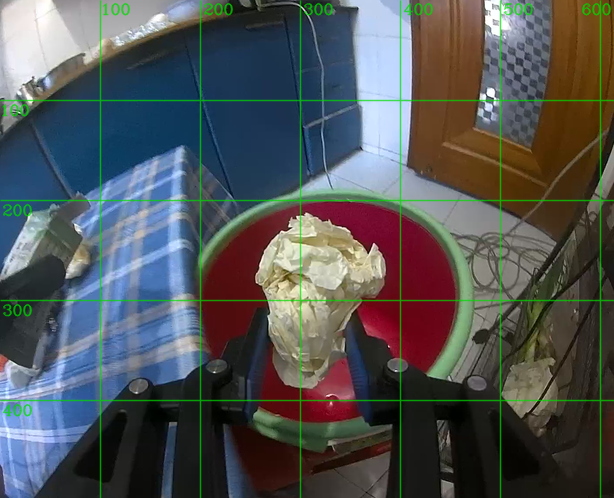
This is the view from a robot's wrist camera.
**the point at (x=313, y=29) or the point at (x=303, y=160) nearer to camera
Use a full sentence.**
Of the point at (x=303, y=160) and the point at (x=313, y=29), the one nearer the lens is the point at (x=313, y=29).

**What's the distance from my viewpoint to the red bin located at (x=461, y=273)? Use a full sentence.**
Measured from the camera, the red bin located at (x=461, y=273) is 7.2 in away.

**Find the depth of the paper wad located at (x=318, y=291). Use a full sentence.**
Seen from the camera, the paper wad located at (x=318, y=291) lies at a depth of 4.0 in.

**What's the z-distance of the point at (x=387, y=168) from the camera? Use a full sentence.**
In this image, the depth of the point at (x=387, y=168) is roughly 48.8 in.

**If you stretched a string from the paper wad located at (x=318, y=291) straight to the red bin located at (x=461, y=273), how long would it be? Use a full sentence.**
The vector from the paper wad located at (x=318, y=291) to the red bin located at (x=461, y=273) has a length of 5.6 in.

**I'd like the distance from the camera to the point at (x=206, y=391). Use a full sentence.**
Looking through the camera, the point at (x=206, y=391) is about 2.5 in away.

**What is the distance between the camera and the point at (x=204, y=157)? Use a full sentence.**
The point at (x=204, y=157) appears at a camera distance of 30.4 in.

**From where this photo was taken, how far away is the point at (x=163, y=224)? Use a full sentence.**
The camera sees the point at (x=163, y=224) at a depth of 10.2 in.

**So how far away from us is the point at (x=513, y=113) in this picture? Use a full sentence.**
Seen from the camera, the point at (x=513, y=113) lies at a depth of 26.2 in.

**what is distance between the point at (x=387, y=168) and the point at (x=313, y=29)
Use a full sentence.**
The point at (x=387, y=168) and the point at (x=313, y=29) sit about 29.5 in from each other.

